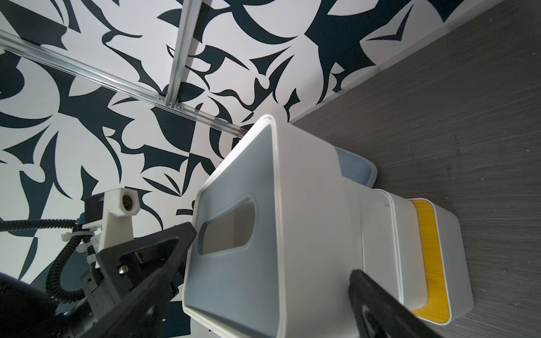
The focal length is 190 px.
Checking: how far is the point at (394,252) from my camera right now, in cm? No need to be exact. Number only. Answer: 20
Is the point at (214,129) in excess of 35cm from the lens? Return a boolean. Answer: True
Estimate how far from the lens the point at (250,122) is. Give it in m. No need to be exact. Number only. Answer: 0.77
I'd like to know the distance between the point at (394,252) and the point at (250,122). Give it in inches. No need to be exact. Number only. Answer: 26
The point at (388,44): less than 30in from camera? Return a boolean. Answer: True
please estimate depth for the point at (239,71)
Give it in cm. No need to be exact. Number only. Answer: 53
